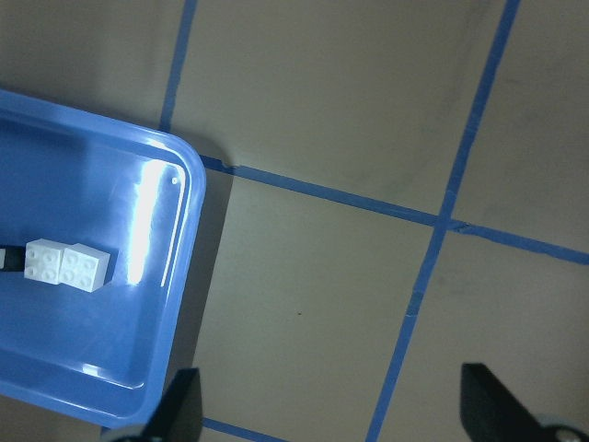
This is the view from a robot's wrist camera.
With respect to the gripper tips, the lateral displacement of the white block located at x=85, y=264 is 19 cm to the left.
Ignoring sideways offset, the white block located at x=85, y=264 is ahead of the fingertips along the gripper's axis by 21 cm.
